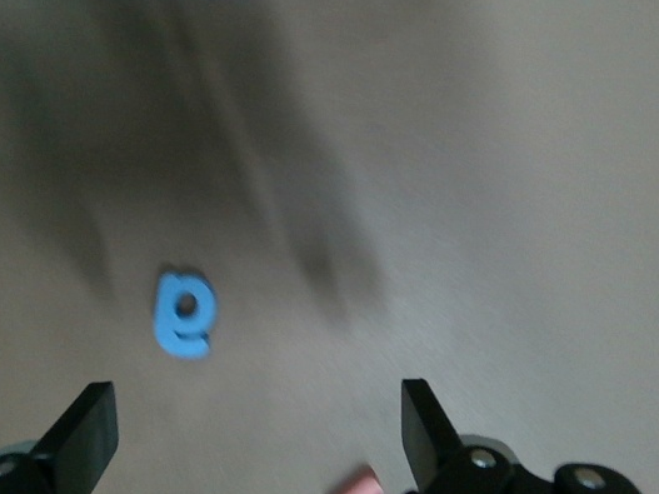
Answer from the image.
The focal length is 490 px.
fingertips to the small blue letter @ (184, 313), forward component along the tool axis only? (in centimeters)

4.4 cm

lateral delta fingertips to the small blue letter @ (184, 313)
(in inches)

1.4 in to the left

